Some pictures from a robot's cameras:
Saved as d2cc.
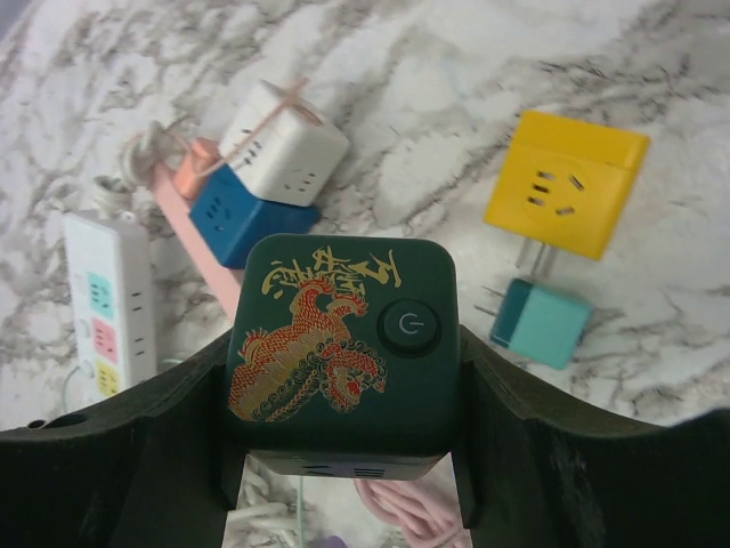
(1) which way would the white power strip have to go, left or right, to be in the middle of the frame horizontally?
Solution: right
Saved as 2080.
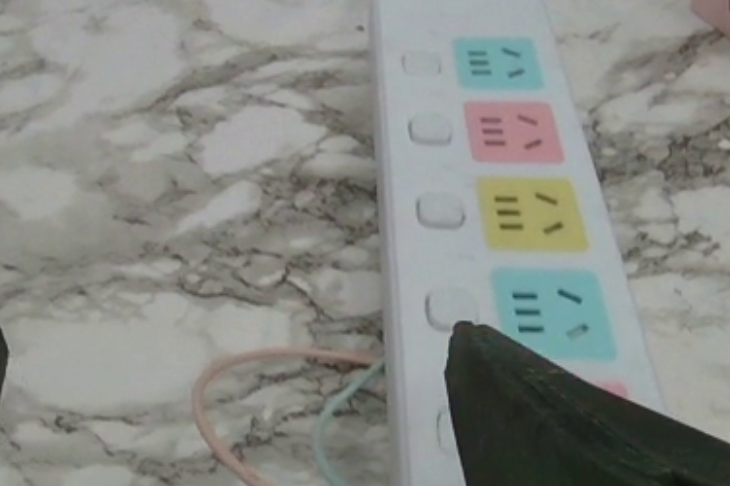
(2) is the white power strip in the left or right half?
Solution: right
